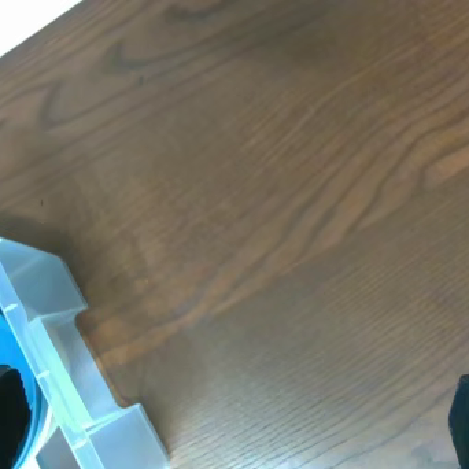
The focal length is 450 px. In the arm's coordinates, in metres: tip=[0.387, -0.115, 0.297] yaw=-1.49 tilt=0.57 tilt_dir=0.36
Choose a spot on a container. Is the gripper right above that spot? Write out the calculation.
Container: pixel (103, 457)
Going straight down, the gripper lands at: (294, 325)
Offset right in the image ~ -0.125 m
Offset up in the image ~ -0.085 m
Image right, in the arm's axes = (cos(yaw), sin(yaw)) = (cos(-1.49), sin(-1.49)) = (0.081, -0.997)
Image up, in the arm's axes = (-sin(yaw), cos(yaw)) = (0.997, 0.081)
Move = offset right * image right + offset up * image up = -0.125 * (0.081, -0.997) + (-0.085) * (0.997, 0.081) = (-0.095, 0.118) m
New position = tip + move = (0.387, -0.115) + (-0.095, 0.118) = (0.292, 0.003) m
Length of the move = sqrt((-0.095)**2 + 0.118**2) = 0.151 m
Lined up (within 0.02 m)? 0.151 >= 0.02, so no
